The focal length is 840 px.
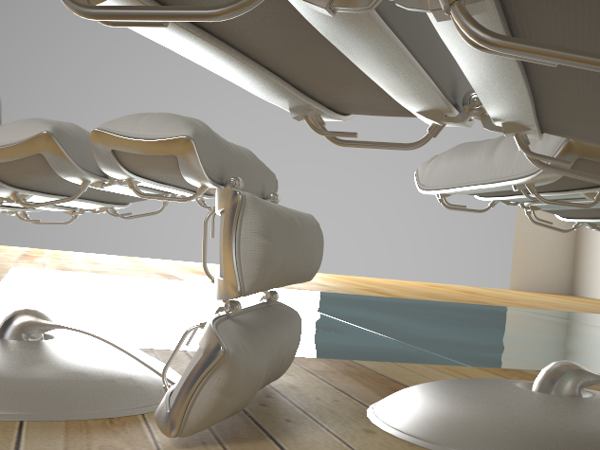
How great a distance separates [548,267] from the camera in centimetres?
774

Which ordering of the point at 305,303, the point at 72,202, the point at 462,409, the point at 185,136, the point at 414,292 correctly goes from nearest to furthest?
the point at 185,136 → the point at 462,409 → the point at 72,202 → the point at 305,303 → the point at 414,292

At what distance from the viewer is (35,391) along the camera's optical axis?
1057 mm

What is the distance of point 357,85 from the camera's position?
55cm

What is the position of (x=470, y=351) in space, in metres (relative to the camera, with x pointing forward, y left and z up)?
(2.25, -0.46, -0.34)

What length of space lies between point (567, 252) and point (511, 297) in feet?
7.10

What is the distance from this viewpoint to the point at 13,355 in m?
1.14

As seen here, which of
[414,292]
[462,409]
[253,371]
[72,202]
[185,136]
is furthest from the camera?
[414,292]

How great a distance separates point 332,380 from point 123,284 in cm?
210

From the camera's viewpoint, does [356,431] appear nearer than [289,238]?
No

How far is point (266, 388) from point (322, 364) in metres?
0.36

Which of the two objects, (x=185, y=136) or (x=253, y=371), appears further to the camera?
(x=253, y=371)

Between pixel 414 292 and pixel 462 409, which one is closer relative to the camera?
pixel 462 409

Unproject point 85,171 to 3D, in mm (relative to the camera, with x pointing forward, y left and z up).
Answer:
(1043, 265, 66)

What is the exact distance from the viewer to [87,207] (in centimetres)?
134

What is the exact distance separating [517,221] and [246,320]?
6820mm

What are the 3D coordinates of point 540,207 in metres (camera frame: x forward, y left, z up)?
(1.38, -0.39, 0.03)

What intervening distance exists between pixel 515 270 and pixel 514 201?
6.50 metres

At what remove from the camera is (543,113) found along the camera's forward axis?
0.53 meters

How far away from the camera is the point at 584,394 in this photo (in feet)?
4.12

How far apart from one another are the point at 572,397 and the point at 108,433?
25.3 inches

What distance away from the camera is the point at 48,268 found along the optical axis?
4097 millimetres

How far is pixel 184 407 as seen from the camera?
3.08ft
